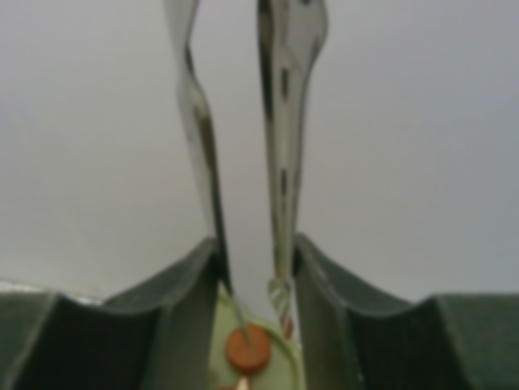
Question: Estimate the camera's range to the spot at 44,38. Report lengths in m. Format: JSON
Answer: {"answer_m": 0.343}

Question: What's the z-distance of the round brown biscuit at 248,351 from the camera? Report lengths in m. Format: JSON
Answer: {"answer_m": 0.305}

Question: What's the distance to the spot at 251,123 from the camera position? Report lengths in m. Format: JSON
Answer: {"answer_m": 0.351}

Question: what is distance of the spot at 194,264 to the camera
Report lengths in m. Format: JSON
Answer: {"answer_m": 0.101}

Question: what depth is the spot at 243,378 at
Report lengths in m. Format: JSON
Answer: {"answer_m": 0.294}

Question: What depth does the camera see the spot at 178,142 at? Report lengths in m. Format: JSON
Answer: {"answer_m": 0.385}

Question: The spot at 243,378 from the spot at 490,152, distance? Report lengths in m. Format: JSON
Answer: {"answer_m": 0.326}

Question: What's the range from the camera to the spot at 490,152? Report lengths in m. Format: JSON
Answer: {"answer_m": 0.314}

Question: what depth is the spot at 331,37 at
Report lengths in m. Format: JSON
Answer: {"answer_m": 0.287}

